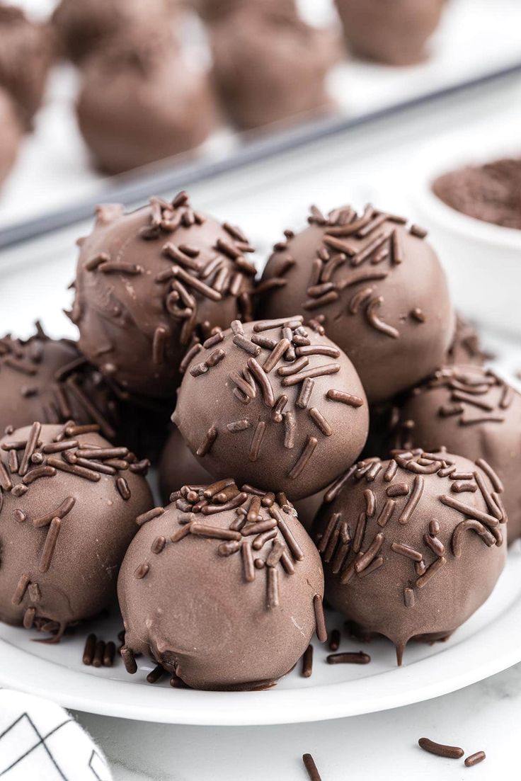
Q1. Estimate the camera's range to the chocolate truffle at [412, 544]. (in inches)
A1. 9.3 inches, roughly.

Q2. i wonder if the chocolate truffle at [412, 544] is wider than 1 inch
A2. Yes.

